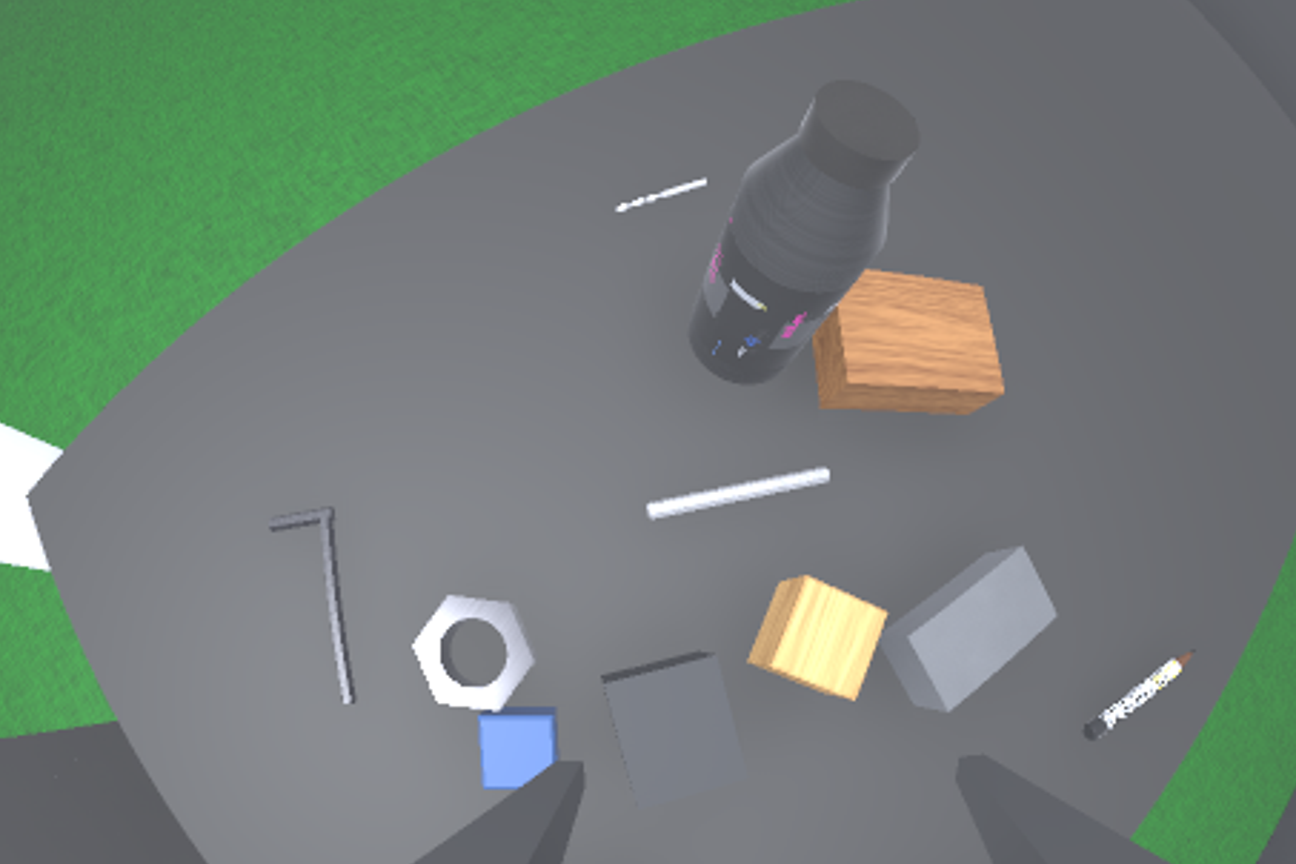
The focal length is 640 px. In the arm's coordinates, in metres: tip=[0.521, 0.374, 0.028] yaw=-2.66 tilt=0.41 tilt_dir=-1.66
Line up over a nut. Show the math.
Nut: at (439, 653)
Going straight down, the gripper lands at: (693, 715)
Error right in the picture ≈ -0.088 m
Error up in the picture ≈ 0.018 m
Picture right, in the arm's axes = (cos(yaw), sin(yaw)) = (cos(-2.66), sin(-2.66)) = (-0.886, -0.463)
Picture up, in the arm's axes = (-sin(yaw), cos(yaw)) = (0.463, -0.886)
Move = error right · picture right + error up · picture up = -0.088 · (-0.886, -0.463) + 0.018 · (0.463, -0.886) = (0.086, 0.025) m
New position = tip + move = (0.521, 0.374) + (0.086, 0.025) = (0.607, 0.399) m
Distance to move = √(0.086² + 0.025²) = 0.090 m
Lined up before moving (within 0.02 m)? 0.090 ≥ 0.02, so no
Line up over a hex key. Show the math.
Hex key: at (333, 587)
Going straight down, the gripper lands at: (693, 715)
Error right in the picture ≈ -0.136 m
Error up in the picture ≈ 0.040 m
Picture right, in the arm's axes = (cos(yaw), sin(yaw)) = (cos(-2.66), sin(-2.66)) = (-0.886, -0.463)
Picture up, in the arm's axes = (-sin(yaw), cos(yaw)) = (0.463, -0.886)
Move = error right · picture right + error up · picture up = -0.136 · (-0.886, -0.463) + 0.040 · (0.463, -0.886) = (0.139, 0.028) m
New position = tip + move = (0.521, 0.374) + (0.139, 0.028) = (0.660, 0.402) m
Distance to move = √(0.139² + 0.028²) = 0.142 m
Lined up before moving (within 0.02 m)? 0.142 ≥ 0.02, so no
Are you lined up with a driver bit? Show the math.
Driver bit: at (736, 493)
Going straight down, the gripper lands at: (693, 715)
Error right in the picture ≈ 0.023 m
Error up in the picture ≈ 0.083 m
Picture right, in the arm's axes = (cos(yaw), sin(yaw)) = (cos(-2.66), sin(-2.66)) = (-0.886, -0.463)
Picture up, in the arm's axes = (-sin(yaw), cos(yaw)) = (0.463, -0.886)
Move = error right · picture right + error up · picture up = 0.023 · (-0.886, -0.463) + 0.083 · (0.463, -0.886) = (0.018, -0.084) m
New position = tip + move = (0.521, 0.374) + (0.018, -0.084) = (0.539, 0.290) m
Distance to move = √(0.018² + (-0.084)²) = 0.086 m
Lined up (within 0.02 m)? 0.086 ≥ 0.02, so no
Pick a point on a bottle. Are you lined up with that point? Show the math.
Bottle: at (802, 233)
Going straight down, the gripper lands at: (693, 715)
Error right in the picture ≈ 0.019 m
Error up in the picture ≈ 0.137 m
Picture right, in the arm's axes = (cos(yaw), sin(yaw)) = (cos(-2.66), sin(-2.66)) = (-0.886, -0.463)
Picture up, in the arm's axes = (-sin(yaw), cos(yaw)) = (0.463, -0.886)
Move = error right · picture right + error up · picture up = 0.019 · (-0.886, -0.463) + 0.137 · (0.463, -0.886) = (0.047, -0.130) m
New position = tip + move = (0.521, 0.374) + (0.047, -0.130) = (0.568, 0.244) m
Distance to move = √(0.047² + (-0.130)²) = 0.138 m
Lined up (within 0.02 m)? 0.138 ≥ 0.02, so no
